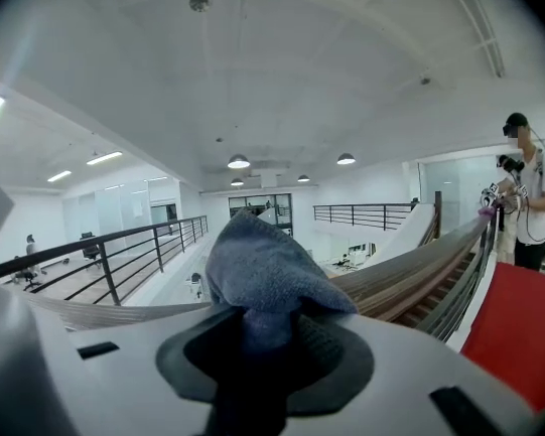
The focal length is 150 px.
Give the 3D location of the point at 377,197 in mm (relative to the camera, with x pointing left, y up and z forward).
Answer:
(-3715, 747, 4865)

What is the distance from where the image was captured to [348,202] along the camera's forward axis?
6.20m

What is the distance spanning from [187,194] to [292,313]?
5859 millimetres

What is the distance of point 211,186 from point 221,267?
24.725ft

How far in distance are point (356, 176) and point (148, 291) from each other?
6.95 meters

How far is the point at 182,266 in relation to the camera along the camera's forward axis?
109.06 inches

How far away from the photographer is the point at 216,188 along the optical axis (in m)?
7.02

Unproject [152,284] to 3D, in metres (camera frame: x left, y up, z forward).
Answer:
(1.882, -1.034, 1.857)

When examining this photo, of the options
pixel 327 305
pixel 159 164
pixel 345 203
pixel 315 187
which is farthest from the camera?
pixel 315 187

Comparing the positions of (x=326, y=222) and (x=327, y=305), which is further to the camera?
(x=326, y=222)

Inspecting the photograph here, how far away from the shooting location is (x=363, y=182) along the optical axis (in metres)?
5.32

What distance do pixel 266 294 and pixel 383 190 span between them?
19.570 ft

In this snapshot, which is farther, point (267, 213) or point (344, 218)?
point (267, 213)

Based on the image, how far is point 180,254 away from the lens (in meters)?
3.54

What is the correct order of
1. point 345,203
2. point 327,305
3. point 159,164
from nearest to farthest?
point 327,305 < point 159,164 < point 345,203

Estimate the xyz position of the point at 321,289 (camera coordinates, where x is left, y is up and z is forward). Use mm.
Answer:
(-33, -46, 91)

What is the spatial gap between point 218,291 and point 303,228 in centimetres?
860.5

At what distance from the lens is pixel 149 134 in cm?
188.5

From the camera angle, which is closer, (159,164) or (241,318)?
(241,318)

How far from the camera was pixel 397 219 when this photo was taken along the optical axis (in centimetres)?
414.2

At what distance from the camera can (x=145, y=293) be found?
5.135 feet

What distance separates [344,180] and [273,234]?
703.2cm

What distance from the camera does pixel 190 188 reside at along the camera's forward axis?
5.43 m
